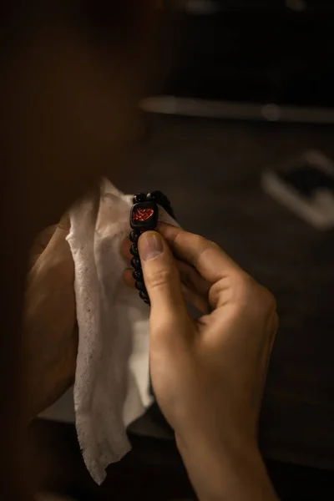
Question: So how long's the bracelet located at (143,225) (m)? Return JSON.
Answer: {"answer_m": 0.074}

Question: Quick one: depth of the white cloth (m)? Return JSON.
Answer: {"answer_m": 0.613}

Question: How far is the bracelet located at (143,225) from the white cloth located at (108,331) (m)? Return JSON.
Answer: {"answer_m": 0.093}

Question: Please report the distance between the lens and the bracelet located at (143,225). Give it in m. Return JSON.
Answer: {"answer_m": 0.572}

